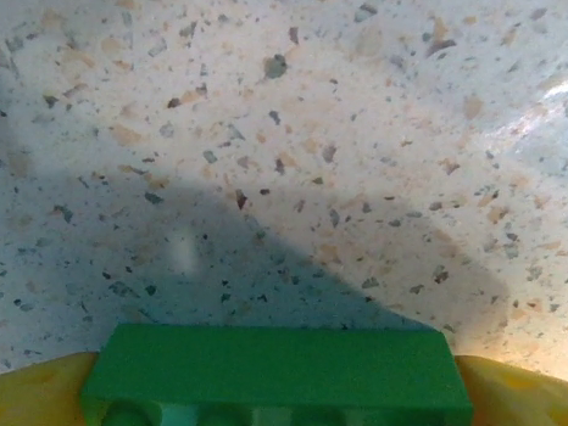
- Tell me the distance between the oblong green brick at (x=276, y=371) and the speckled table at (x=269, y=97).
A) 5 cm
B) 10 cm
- A)
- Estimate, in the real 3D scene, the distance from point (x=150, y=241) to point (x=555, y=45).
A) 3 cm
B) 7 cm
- B)
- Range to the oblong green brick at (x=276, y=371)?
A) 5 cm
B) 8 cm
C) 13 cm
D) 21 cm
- B)
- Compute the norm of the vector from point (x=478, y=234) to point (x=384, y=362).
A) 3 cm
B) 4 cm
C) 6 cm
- A)
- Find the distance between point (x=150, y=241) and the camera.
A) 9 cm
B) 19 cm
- A)
